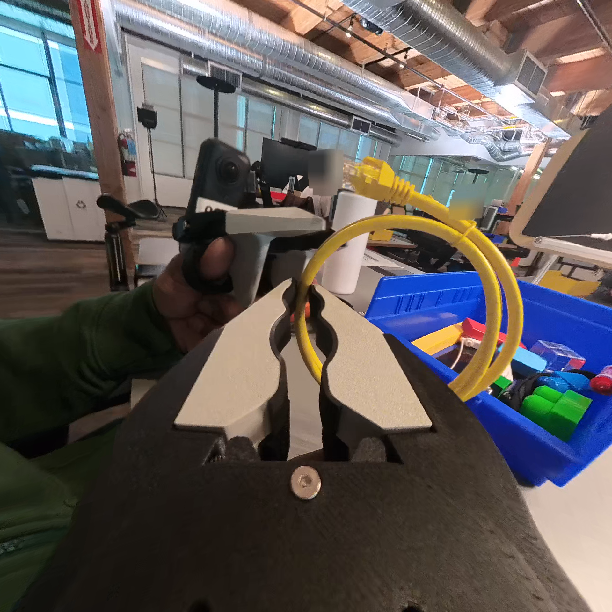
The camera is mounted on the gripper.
- distance from camera to point <66, 30>?
- 3.27 m
- Kindly provide the distance between point <609, 239> and point <136, 26>.
- 5.63 m
- Would you say point <609, 239> or point <374, 97> is farther from the camera?
- point <374, 97>
- What's the distance to point <401, 299> from the camera position?
- 0.33 m
- How far does point <136, 26> lie from the point of view of this shot?
- 3.54 m
- For this image, is the camera closer to point <216, 339> or not, when compared with point <497, 29>? Return a boolean.
- true
